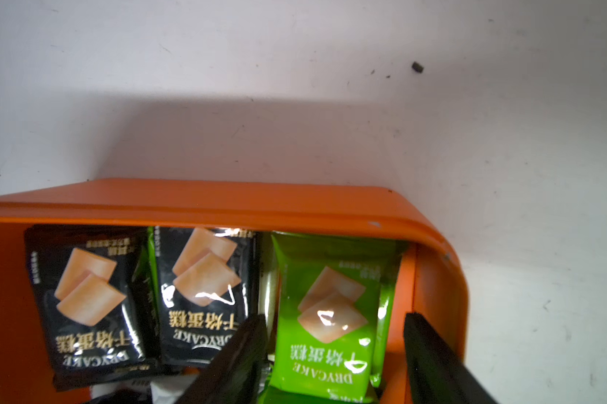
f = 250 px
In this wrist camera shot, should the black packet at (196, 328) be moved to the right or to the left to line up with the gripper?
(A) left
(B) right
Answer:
B
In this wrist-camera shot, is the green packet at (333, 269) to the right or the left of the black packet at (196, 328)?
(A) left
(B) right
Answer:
B
